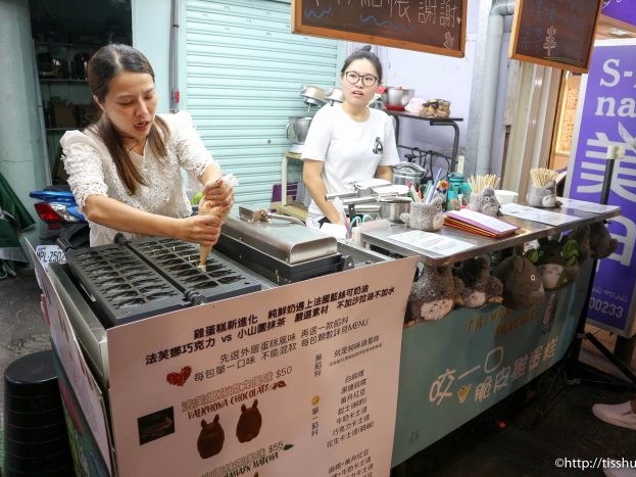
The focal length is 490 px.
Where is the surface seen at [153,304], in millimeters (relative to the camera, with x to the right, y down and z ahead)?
(-416, 168, 1239)

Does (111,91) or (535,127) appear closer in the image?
(111,91)

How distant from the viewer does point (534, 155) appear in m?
4.81

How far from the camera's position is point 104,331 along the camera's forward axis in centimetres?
121

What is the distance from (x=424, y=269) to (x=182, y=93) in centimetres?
362

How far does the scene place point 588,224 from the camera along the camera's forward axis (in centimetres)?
253

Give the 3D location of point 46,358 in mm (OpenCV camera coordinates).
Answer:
(-1087, 479, 1967)

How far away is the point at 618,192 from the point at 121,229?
327cm

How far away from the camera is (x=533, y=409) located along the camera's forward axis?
2.97 metres

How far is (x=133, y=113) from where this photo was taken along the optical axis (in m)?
1.75

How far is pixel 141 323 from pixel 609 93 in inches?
139

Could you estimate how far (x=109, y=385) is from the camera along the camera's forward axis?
43.7 inches

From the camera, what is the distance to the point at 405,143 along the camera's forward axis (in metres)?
5.74

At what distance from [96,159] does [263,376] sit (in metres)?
1.02

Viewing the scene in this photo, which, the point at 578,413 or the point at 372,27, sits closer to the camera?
the point at 372,27

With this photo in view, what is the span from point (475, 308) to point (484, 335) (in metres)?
0.21

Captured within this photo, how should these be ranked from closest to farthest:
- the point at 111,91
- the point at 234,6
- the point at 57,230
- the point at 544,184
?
the point at 111,91 < the point at 544,184 < the point at 57,230 < the point at 234,6

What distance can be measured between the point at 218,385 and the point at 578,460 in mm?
2231

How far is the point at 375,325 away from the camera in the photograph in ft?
5.42

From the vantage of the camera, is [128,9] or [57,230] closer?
[57,230]

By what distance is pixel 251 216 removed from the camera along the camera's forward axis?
1792 millimetres

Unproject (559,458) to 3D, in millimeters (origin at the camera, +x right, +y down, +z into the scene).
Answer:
(1293, 1173, 2579)

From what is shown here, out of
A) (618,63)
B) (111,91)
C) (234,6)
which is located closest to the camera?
(111,91)
